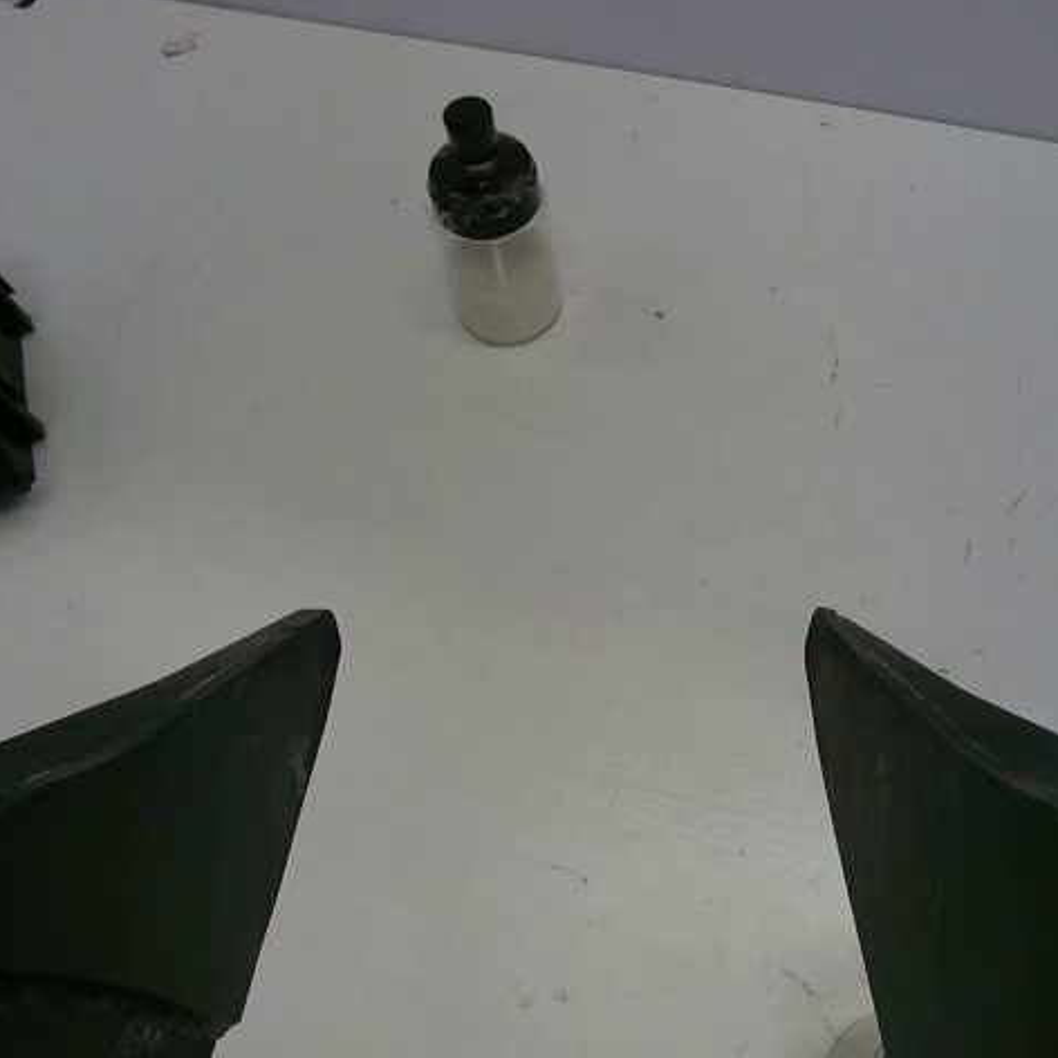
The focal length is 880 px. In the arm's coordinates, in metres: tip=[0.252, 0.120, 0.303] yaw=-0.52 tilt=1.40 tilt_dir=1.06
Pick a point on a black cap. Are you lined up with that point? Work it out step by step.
Black cap: pixel (487, 196)
Where the gripper would land if lowered vertically: (632, 875)
Error right in the image ≈ -0.066 m
Error up in the image ≈ 0.309 m
Image right, in the arm's axes = (cos(yaw), sin(yaw)) = (cos(-0.52), sin(-0.52)) = (0.868, -0.497)
Image up, in the arm's axes = (-sin(yaw), cos(yaw)) = (0.497, 0.868)
Move = error right × image right + error up × image up = -0.066 × (0.868, -0.497) + 0.309 × (0.497, 0.868) = (0.096, 0.301) m
Target = tip + move = (0.252, 0.120) + (0.096, 0.301) = (0.348, 0.421) m
Length of the move = √(0.096² + 0.301²) = 0.316 m
Lined up (within 0.02 m)? 0.316 ≥ 0.02, so no
